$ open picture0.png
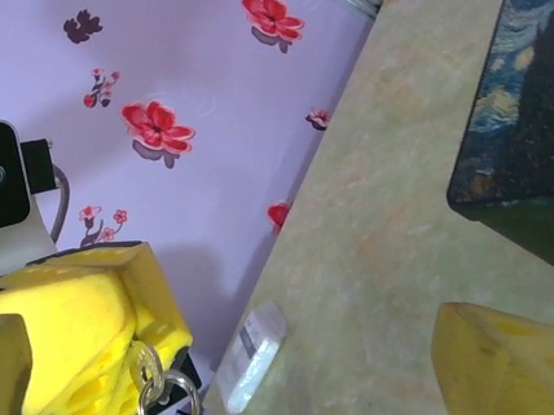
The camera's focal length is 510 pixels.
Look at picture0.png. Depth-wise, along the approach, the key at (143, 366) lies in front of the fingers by 2.8 centimeters.
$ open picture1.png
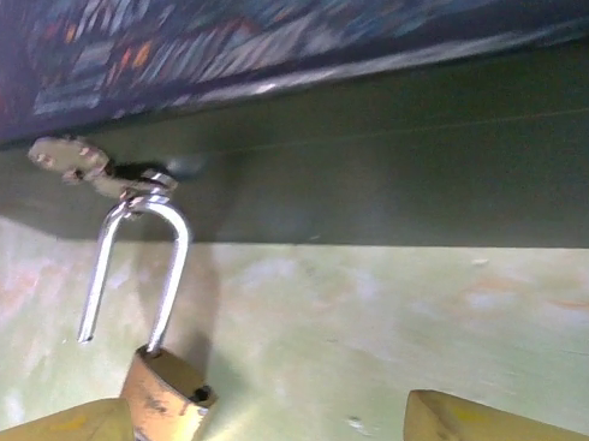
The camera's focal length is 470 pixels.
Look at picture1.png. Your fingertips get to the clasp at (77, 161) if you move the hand 4.4 centimeters left, 4.2 centimeters up and 3.5 centimeters forward.
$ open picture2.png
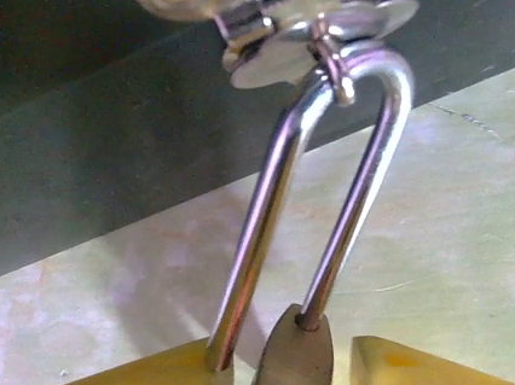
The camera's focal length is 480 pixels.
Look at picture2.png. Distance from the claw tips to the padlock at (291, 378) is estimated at 1.4 centimeters.
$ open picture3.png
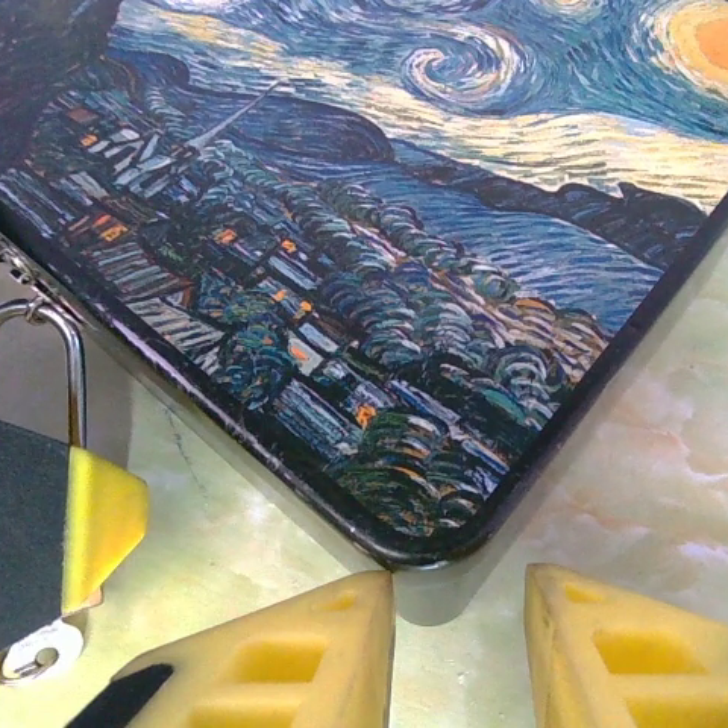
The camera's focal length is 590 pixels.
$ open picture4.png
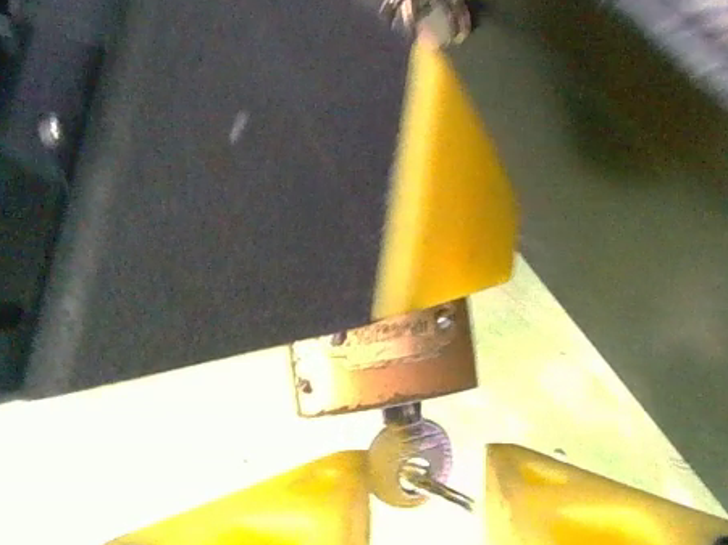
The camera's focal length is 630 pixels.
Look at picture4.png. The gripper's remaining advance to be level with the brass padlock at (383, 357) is 0.7 centimeters.
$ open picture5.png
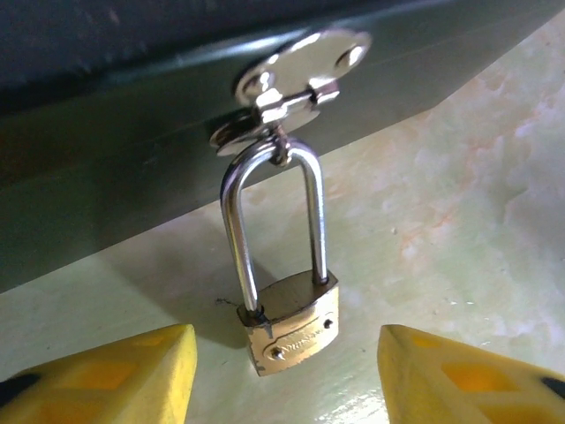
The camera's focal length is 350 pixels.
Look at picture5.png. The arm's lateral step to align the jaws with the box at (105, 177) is 3.2 centimeters left.
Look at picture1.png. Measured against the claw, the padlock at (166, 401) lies left.
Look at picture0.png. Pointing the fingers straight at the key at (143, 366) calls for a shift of 2.3 centimeters left and 4.1 centimeters down.
